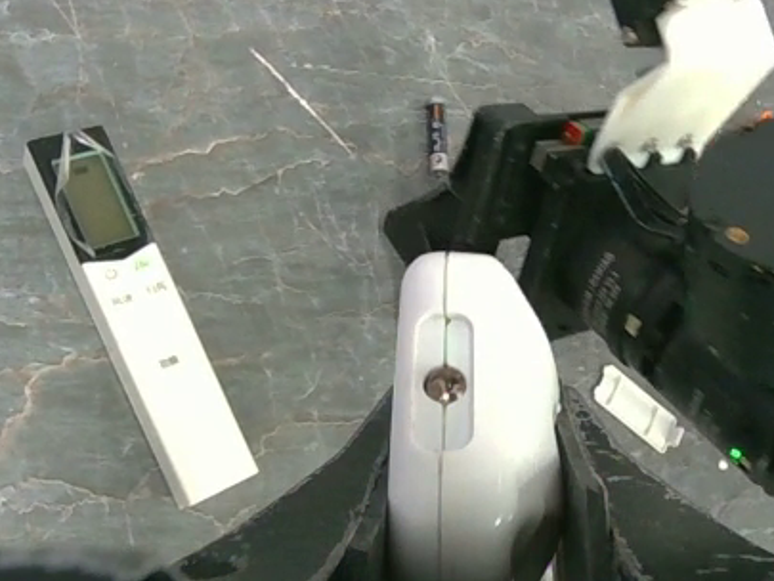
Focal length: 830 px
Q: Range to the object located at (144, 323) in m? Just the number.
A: 0.311
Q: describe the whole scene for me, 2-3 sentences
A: A grey stone-look surface with pale veins has a white remote with a black-framed screen on the left and a small battery near the top middle. At the bottom centre, dark gripper jaws hold a rounded white device with a recessed slot and a shiny metal screw-like part. A black robot arm with a white bracket fills the right side, and a small white plastic cover lies near it.
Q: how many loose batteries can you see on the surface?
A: There is one loose battery.
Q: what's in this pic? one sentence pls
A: A dark gripper holds a glossy white device over a grey veined surface, with a white remote, a small battery and a white plastic cover lying around and another robot arm on the right.
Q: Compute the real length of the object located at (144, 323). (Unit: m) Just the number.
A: 0.149
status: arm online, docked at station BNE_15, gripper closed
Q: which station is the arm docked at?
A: Station BNE_15
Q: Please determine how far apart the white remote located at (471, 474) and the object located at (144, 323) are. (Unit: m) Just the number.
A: 0.252
